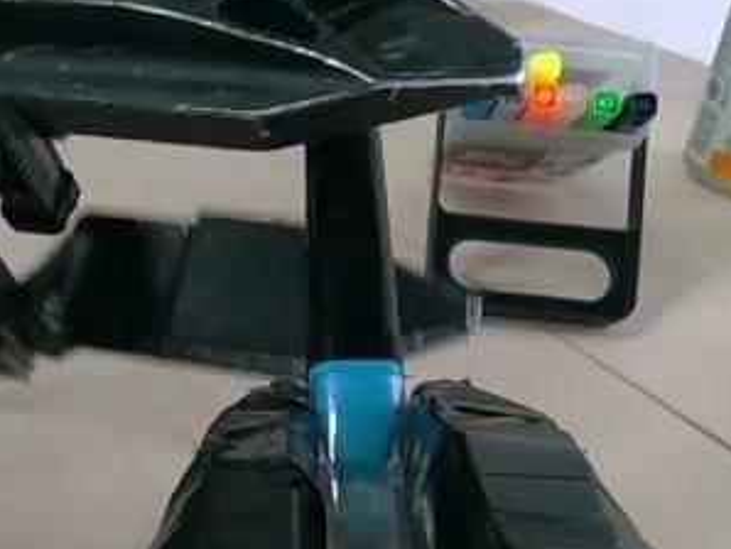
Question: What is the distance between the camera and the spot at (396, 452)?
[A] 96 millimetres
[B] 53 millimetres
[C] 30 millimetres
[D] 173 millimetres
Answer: A

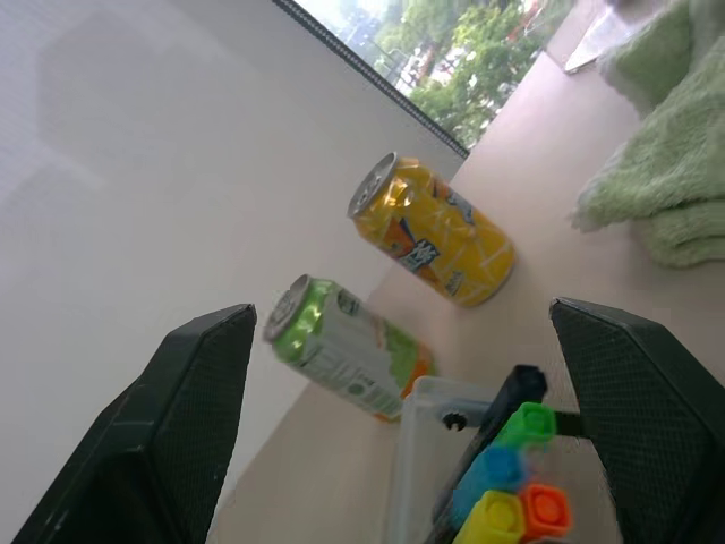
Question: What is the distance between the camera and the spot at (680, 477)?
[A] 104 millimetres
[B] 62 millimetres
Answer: B

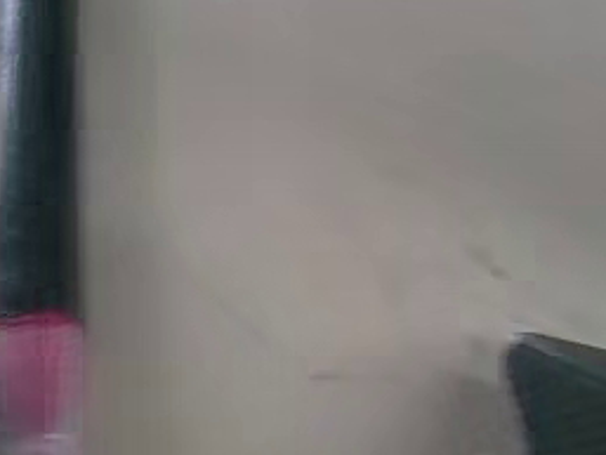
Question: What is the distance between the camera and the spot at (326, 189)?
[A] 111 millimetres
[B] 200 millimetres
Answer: A

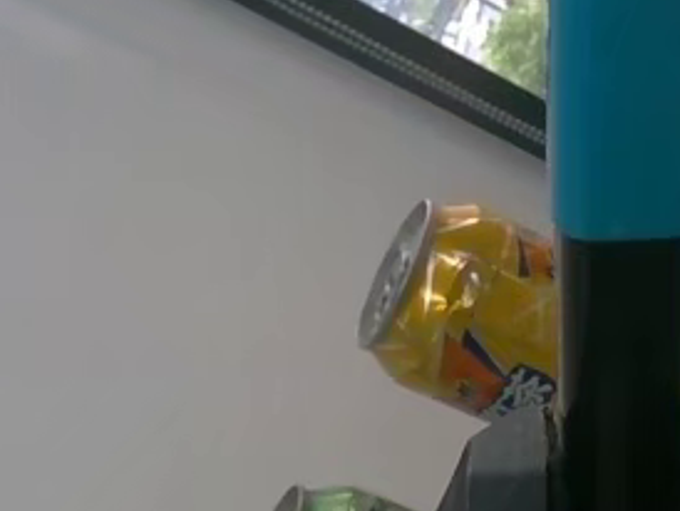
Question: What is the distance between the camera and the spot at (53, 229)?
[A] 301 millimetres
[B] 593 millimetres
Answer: B

